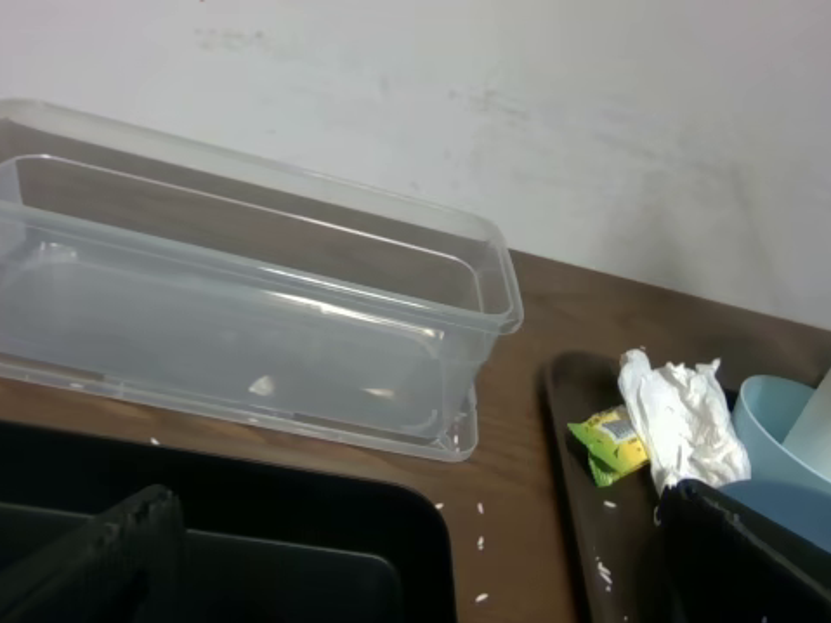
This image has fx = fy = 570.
How far does the arm still need to advance before the fingertips are even with the white tissue paper @ (675,398)? Round it.
About 24 cm.
My fingers vs the white tissue paper @ (675,398): how far apart, left to right? Round it.
17 cm right.
